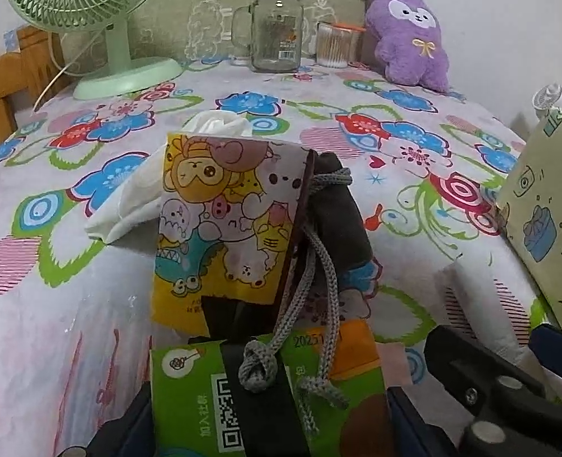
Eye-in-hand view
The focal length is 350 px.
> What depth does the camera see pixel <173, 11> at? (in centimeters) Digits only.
51.2
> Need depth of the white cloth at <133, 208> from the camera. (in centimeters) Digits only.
16.4
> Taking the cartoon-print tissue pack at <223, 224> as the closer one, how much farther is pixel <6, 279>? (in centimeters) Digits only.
4.4
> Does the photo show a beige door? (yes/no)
No
